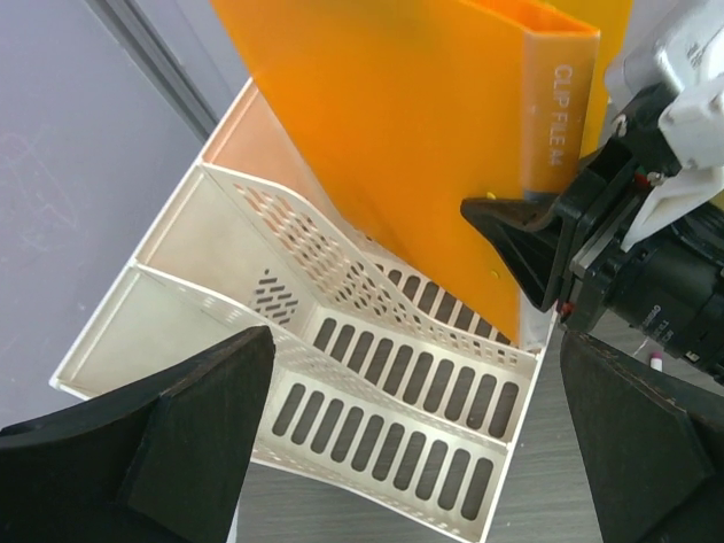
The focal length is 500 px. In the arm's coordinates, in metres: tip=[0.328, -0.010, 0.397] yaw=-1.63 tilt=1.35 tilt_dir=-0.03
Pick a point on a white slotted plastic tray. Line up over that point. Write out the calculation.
White slotted plastic tray: pixel (445, 402)
Going straight down, the gripper lands at: (470, 471)
Offset right in the picture ≈ -0.022 m
Offset up in the picture ≈ 0.067 m
Picture right, in the arm's axes = (cos(yaw), sin(yaw)) = (cos(-1.63), sin(-1.63)) = (-0.059, -0.998)
Picture up, in the arm's axes = (-sin(yaw), cos(yaw)) = (0.998, -0.059)
Move = offset right · picture right + offset up · picture up = -0.022 · (-0.059, -0.998) + 0.067 · (0.998, -0.059) = (0.068, 0.018) m
Target = tip + move = (0.328, -0.010) + (0.068, 0.018) = (0.396, 0.008) m
Length of the move = √(0.068² + 0.018²) = 0.070 m
Lined up before moving (within 0.02 m)? 0.070 ≥ 0.02, so no
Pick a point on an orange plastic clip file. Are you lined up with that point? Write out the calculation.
Orange plastic clip file: pixel (425, 92)
Going straight down, the gripper lands at: (470, 471)
Offset right in the picture ≈ 0.000 m
Offset up in the picture ≈ 0.143 m
Picture right, in the arm's axes = (cos(yaw), sin(yaw)) = (cos(-1.63), sin(-1.63)) = (-0.059, -0.998)
Picture up, in the arm's axes = (-sin(yaw), cos(yaw)) = (0.998, -0.059)
Move = offset right · picture right + offset up · picture up = 0.000 · (-0.059, -0.998) + 0.143 · (0.998, -0.059) = (0.143, -0.008) m
Target = tip + move = (0.328, -0.010) + (0.143, -0.008) = (0.471, -0.018) m
Length of the move = √(0.143² + (-0.008)²) = 0.143 m
Lined up (within 0.02 m)? 0.143 ≥ 0.02, so no
